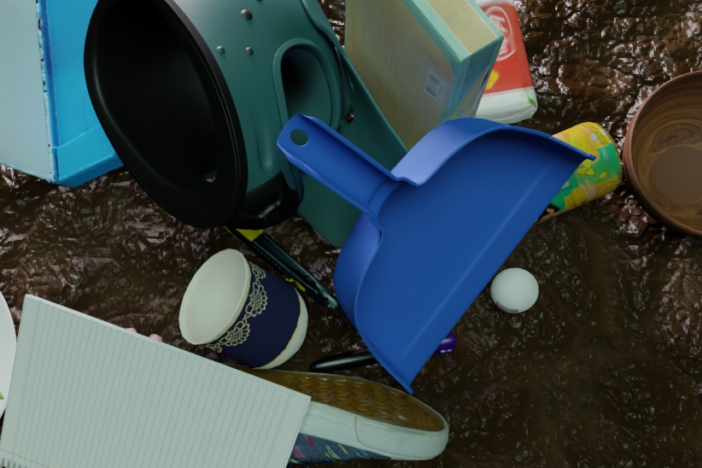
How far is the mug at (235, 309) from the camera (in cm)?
68.6
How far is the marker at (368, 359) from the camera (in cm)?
70.5
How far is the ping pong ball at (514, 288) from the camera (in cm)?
69.4
